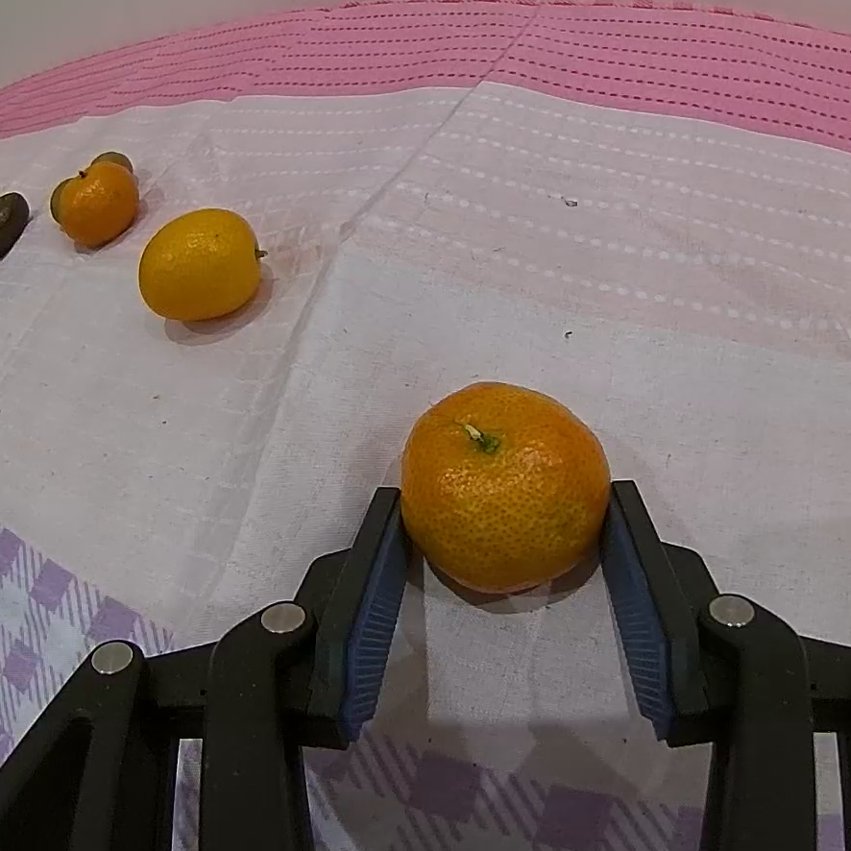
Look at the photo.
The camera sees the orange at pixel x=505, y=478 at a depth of 9.9 cm.
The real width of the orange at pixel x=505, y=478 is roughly 3.8 cm.
